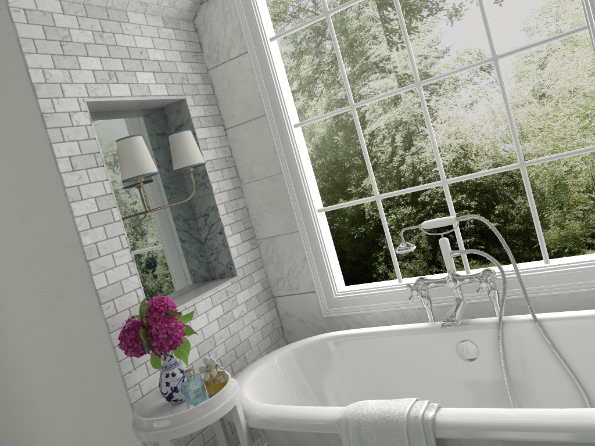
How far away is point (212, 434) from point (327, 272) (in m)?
1.08

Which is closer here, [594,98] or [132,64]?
[132,64]

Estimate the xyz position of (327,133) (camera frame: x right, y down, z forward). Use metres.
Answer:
(0.50, -1.12, 8.56)

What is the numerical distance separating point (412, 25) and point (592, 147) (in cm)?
575

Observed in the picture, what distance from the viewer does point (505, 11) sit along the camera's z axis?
272 inches

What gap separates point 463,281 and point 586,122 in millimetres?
5310

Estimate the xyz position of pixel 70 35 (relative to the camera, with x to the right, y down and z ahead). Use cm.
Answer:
(-107, -78, 243)

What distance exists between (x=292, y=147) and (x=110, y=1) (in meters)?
1.23

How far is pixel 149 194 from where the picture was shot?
2871 mm

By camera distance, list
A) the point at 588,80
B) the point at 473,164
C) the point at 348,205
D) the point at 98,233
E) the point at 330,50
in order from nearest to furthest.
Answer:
the point at 98,233 → the point at 348,205 → the point at 588,80 → the point at 473,164 → the point at 330,50

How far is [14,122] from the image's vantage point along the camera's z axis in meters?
2.33

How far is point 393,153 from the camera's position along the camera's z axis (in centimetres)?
805

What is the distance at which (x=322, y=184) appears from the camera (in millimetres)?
8790

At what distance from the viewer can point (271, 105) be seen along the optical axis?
305 cm

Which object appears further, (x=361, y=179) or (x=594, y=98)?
(x=361, y=179)

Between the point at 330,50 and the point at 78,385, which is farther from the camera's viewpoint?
the point at 330,50

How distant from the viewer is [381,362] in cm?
265

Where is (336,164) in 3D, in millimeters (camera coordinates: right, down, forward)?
(653, -622, 8578)

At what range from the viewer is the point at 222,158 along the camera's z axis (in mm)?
3185

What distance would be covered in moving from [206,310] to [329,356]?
71 cm

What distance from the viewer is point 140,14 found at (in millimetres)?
2840

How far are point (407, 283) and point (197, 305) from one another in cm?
115

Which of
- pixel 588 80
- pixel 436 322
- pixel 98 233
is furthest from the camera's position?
pixel 588 80
